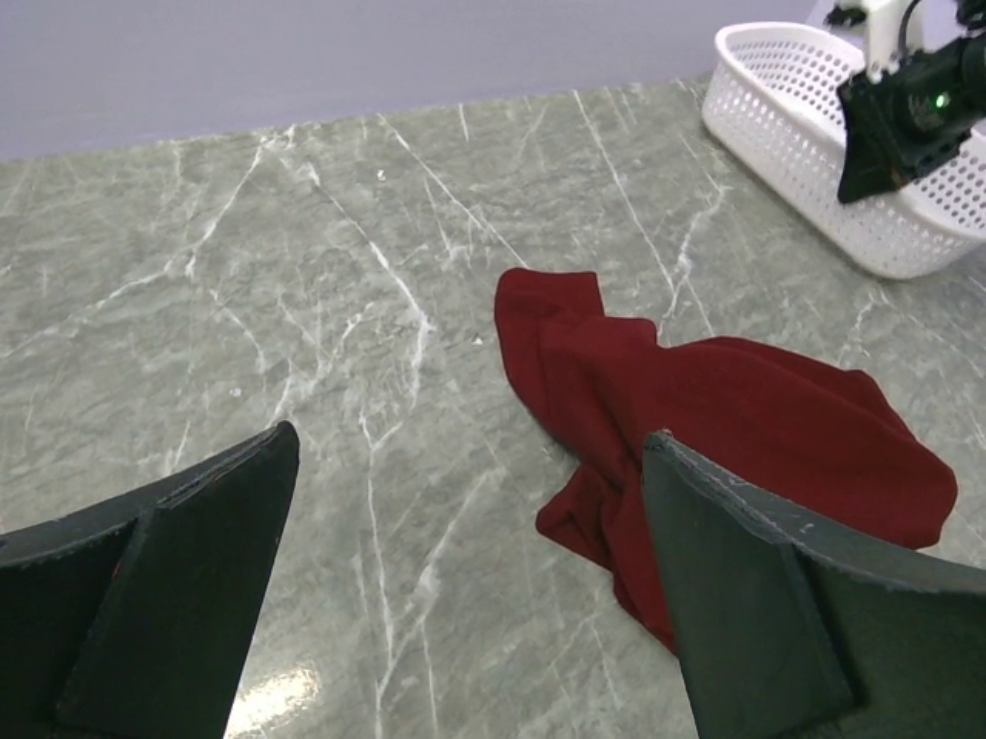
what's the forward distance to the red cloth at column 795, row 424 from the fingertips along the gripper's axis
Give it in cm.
13 cm

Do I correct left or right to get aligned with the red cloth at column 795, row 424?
right

